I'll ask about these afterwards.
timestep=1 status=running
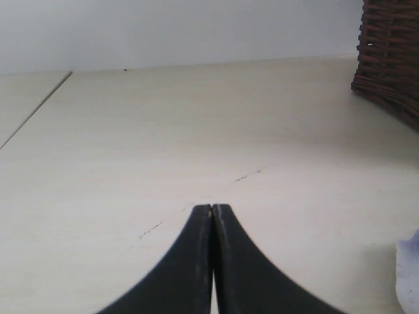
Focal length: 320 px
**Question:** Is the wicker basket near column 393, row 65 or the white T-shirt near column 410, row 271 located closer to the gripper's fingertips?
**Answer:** the white T-shirt

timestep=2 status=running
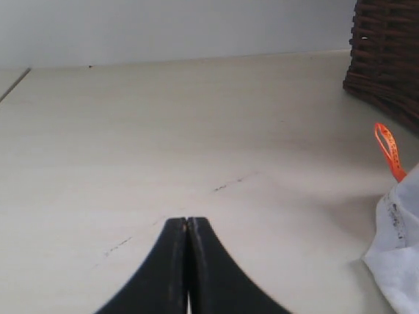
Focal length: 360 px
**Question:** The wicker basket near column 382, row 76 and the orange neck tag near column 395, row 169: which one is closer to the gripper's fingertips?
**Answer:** the orange neck tag

